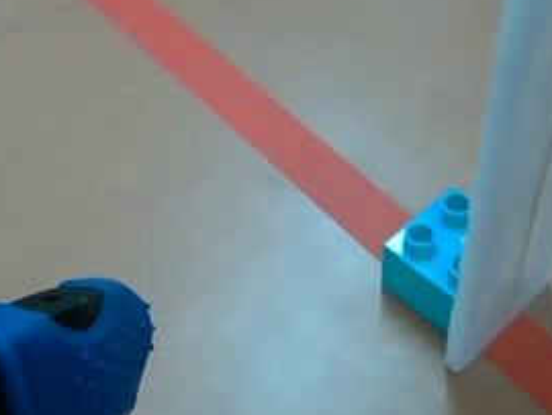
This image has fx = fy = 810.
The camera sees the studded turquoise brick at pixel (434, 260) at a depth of 21.4 cm.
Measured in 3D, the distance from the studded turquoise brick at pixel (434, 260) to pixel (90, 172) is 11.3 cm.
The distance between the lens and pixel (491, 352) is 21.3 cm.
